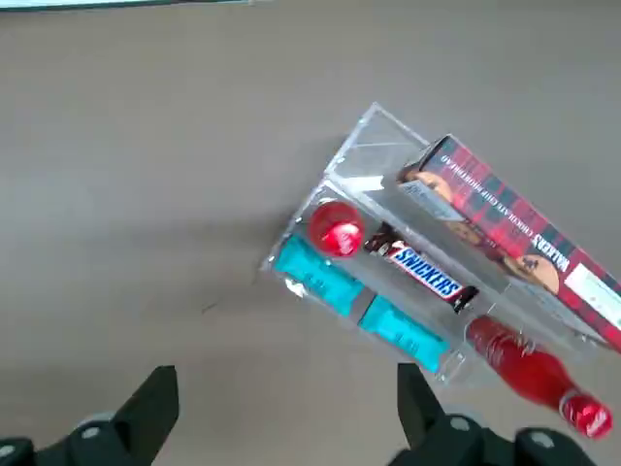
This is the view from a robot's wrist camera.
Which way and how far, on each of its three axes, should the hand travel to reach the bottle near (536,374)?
right 0.209 m, down 0.091 m and forward 0.170 m
